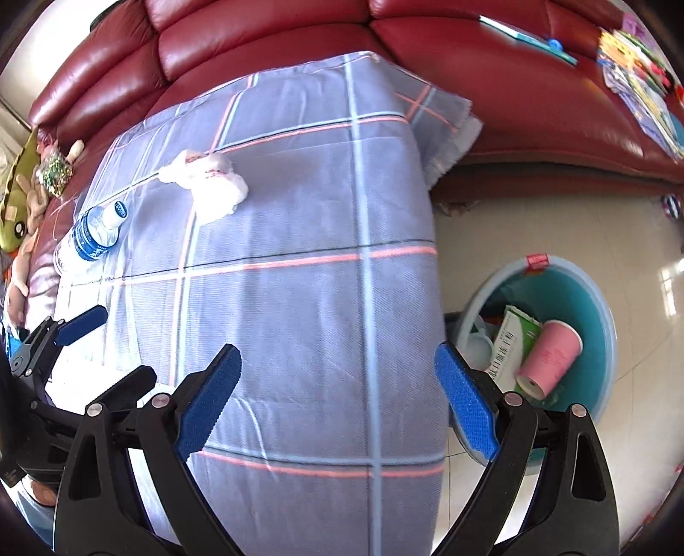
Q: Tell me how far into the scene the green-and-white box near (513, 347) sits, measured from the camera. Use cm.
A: around 28.7 cm
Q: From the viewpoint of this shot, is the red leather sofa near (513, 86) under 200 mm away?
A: no
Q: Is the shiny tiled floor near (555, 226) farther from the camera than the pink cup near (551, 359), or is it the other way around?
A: the shiny tiled floor
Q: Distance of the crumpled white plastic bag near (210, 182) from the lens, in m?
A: around 0.202 m
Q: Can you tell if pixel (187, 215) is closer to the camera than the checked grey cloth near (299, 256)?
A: no
